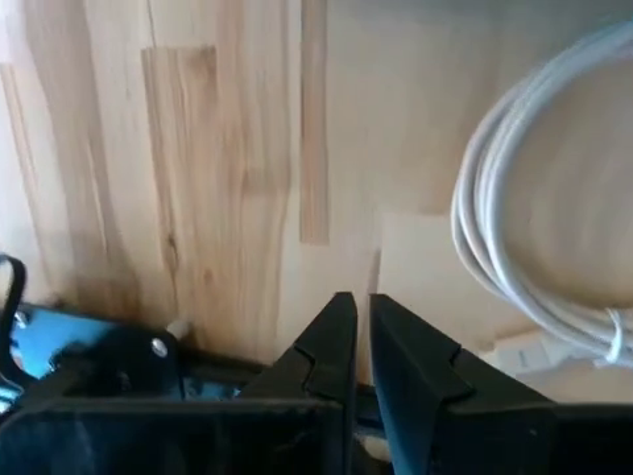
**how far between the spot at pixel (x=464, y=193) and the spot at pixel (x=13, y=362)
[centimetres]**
31

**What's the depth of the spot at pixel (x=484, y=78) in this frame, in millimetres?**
192

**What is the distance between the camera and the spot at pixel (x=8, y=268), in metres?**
0.31

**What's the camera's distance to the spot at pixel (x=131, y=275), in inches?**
11

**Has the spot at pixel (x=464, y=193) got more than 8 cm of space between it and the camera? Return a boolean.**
True

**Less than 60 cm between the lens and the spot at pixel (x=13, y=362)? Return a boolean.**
True

